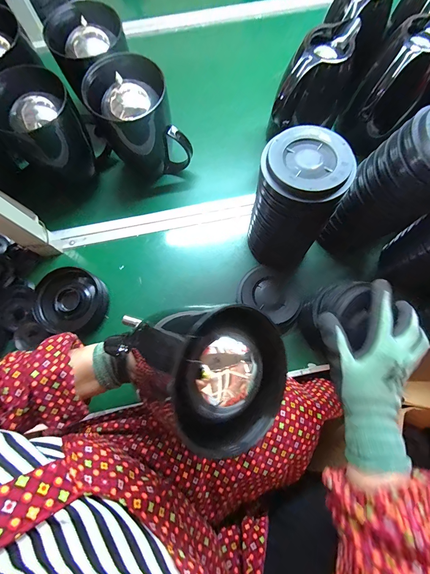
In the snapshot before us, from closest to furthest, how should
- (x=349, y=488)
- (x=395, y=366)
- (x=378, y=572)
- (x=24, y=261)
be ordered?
(x=378, y=572), (x=349, y=488), (x=395, y=366), (x=24, y=261)

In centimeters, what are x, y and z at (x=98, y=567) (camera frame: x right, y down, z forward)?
(-8.4, 20.2, 19.6)

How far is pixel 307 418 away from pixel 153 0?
48.19 inches

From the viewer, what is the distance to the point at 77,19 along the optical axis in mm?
468

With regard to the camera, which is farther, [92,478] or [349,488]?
[349,488]

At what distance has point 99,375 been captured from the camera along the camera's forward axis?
14.41 inches

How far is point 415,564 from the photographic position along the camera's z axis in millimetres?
231

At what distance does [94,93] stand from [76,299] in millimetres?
361

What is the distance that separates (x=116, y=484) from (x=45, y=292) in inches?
14.92

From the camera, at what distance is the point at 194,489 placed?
362mm

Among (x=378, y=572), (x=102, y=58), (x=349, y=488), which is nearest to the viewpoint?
(x=378, y=572)

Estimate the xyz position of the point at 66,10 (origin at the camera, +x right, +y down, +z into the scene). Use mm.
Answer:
(-249, -463, 455)

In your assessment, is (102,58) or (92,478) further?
(102,58)

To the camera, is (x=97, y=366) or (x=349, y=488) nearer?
(x=349, y=488)

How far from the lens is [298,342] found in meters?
0.517

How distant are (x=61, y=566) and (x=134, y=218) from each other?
512mm

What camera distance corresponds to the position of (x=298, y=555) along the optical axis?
59.0 cm

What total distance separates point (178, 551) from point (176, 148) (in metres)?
0.602

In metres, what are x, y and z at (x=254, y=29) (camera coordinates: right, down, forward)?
(0.105, -0.674, 0.712)

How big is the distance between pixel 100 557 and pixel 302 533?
60.6cm

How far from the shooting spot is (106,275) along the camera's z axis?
54.5cm

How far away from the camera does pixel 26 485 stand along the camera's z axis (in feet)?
0.646

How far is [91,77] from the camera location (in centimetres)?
43.7
